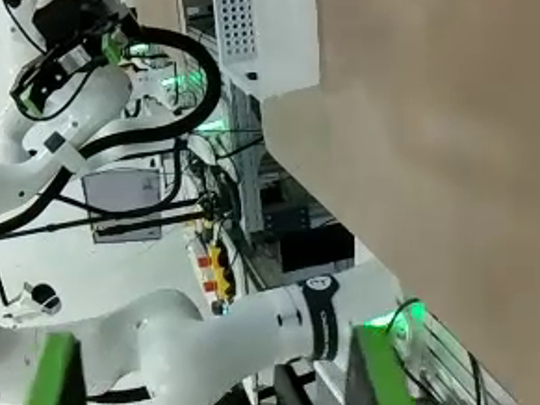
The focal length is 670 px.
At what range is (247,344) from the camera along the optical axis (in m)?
0.90

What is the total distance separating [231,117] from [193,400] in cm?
121.0

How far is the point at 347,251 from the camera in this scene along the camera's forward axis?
265.7 centimetres

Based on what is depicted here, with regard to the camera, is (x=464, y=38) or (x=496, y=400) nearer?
(x=464, y=38)

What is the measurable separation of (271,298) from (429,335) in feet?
0.75

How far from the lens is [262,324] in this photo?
91.7 centimetres

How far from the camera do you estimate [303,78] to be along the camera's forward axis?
2.507ft

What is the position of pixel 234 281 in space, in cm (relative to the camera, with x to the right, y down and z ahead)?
(-11.0, 25.1, 213.1)

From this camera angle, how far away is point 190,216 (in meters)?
2.39

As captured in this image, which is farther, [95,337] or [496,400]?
[95,337]

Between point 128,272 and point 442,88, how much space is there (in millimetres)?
3624

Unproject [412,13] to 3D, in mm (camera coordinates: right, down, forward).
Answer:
(120, -154, 535)

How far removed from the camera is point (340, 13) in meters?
0.68

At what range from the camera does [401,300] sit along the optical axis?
3.131 feet

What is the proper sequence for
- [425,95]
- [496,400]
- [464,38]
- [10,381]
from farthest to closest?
[10,381] → [496,400] → [425,95] → [464,38]

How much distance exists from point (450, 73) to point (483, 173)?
0.08 metres

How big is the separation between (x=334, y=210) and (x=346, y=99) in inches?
6.12

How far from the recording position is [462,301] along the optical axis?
1.787 feet

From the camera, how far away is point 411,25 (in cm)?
54.2

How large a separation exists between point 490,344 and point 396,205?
7.05 inches

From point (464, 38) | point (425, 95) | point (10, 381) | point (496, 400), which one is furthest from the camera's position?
point (10, 381)

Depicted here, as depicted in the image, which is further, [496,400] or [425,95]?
[496,400]

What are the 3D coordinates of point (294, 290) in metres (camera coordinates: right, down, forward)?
(0.036, 0.125, 0.955)
